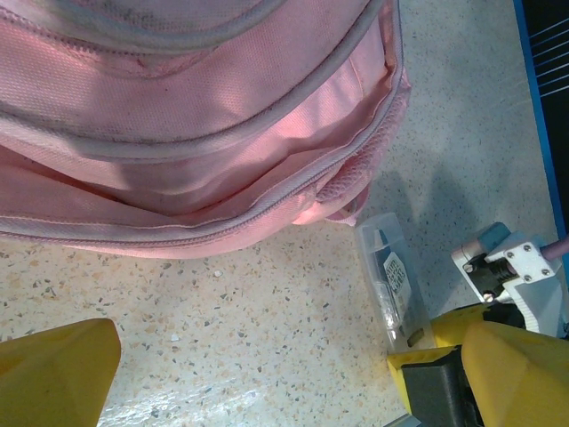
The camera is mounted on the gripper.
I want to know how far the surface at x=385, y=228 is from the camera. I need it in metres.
Approximately 0.289 m.
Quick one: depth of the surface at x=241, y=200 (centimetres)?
Looks like 14.6 cm.
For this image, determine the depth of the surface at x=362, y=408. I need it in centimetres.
24.9 cm, roughly.
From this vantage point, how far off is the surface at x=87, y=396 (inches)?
The camera is 3.2 in from the surface at x=87, y=396.
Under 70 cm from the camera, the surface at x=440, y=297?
yes
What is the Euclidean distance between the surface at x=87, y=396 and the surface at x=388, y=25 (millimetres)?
Just about 209 mm.
